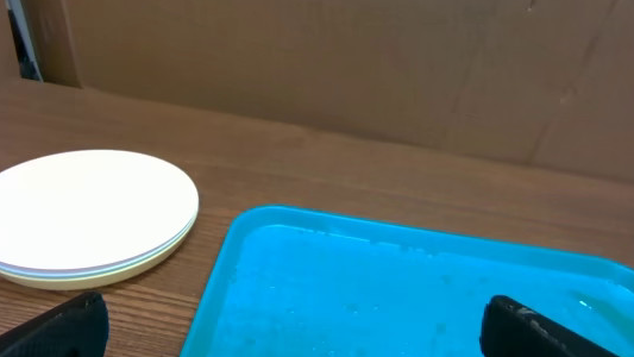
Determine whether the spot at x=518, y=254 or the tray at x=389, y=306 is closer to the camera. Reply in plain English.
The tray at x=389, y=306 is closer to the camera.
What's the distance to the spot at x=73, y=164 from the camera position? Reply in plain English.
38.7 cm.
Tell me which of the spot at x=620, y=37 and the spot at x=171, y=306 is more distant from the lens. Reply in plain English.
The spot at x=620, y=37 sits farther back.
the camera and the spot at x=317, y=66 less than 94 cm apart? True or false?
true
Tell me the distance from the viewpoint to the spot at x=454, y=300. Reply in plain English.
The depth is 33.9 cm.
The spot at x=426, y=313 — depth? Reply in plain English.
Close to 32.0 cm.
